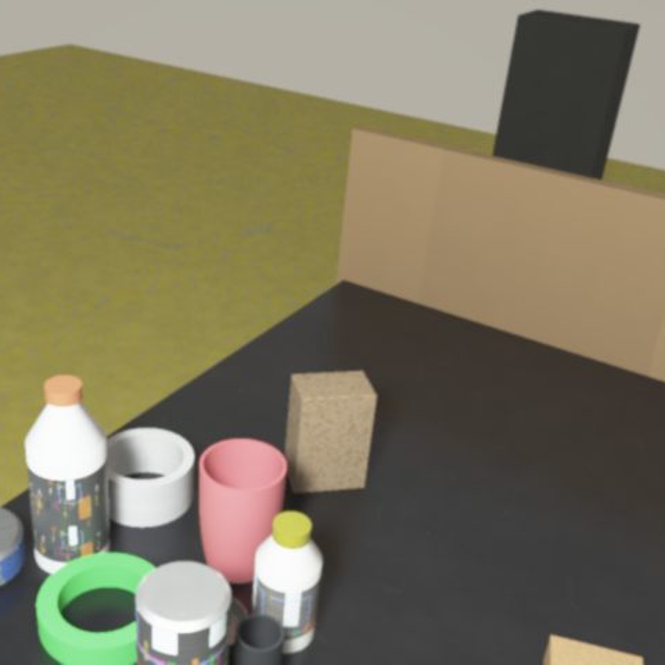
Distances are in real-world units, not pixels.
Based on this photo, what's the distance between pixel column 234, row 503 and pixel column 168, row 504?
13.1 centimetres
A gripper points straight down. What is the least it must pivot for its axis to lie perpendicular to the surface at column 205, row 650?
90°
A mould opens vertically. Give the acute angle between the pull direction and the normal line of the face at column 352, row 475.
90°
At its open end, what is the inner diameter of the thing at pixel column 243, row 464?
6.9 centimetres
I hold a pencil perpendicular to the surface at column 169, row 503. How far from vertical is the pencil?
90°
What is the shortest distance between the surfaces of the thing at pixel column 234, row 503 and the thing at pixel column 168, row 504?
4.7 centimetres
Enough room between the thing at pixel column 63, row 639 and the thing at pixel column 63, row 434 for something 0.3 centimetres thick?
Yes
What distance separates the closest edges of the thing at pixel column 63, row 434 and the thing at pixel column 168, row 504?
1.9 centimetres
